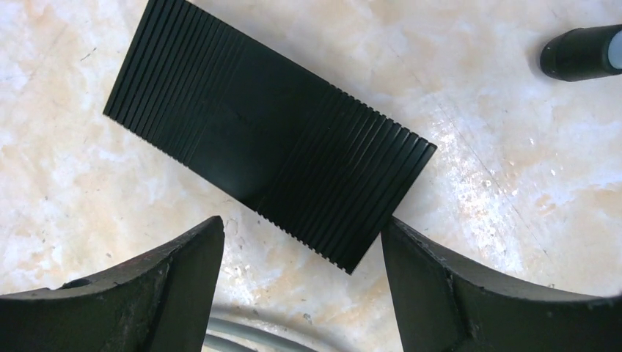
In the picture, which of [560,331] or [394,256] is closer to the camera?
[560,331]

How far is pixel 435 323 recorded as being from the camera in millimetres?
87

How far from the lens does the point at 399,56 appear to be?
0.148 m

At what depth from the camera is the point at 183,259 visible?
0.099 meters

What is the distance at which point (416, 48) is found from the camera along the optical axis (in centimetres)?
14.6

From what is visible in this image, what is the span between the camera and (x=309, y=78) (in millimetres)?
130

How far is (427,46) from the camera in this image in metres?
0.145

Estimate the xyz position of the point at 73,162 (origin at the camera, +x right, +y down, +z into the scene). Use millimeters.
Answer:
(-144, -10, 190)

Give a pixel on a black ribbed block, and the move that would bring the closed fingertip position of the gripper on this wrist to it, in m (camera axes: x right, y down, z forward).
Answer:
[268,150], offset (-0.015, -0.032, -0.011)

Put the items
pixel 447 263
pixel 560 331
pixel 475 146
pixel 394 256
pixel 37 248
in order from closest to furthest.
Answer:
pixel 560 331
pixel 447 263
pixel 394 256
pixel 475 146
pixel 37 248

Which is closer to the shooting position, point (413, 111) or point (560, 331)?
point (560, 331)

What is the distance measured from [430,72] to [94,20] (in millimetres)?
183

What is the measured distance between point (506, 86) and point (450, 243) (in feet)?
0.252

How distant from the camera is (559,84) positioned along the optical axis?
0.137 meters

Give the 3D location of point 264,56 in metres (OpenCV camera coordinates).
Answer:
(-0.020, -0.051, 0.132)

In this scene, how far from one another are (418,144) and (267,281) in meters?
0.110

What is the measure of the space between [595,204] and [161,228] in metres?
0.220

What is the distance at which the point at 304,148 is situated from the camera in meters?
0.134
